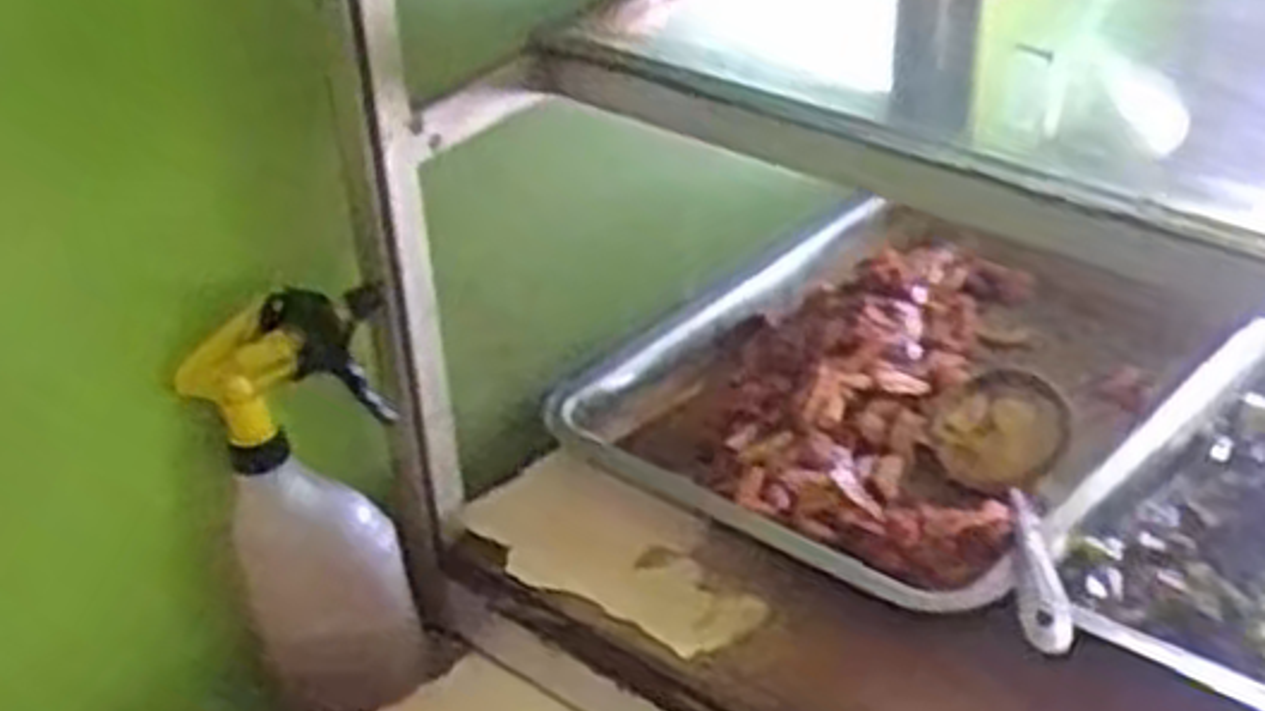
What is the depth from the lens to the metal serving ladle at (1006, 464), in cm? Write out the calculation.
Opposite edges: (1035, 373), (1036, 652)
True size across the view ≈ 13.9 cm
Apparent size = √((1036 - 1035)² + (652 - 373)²) = 279 px
Focal length ≈ 1640 px
Distance = focal length · true size / apparent size = 1640 · 13.9 / 279 = 81.7 cm
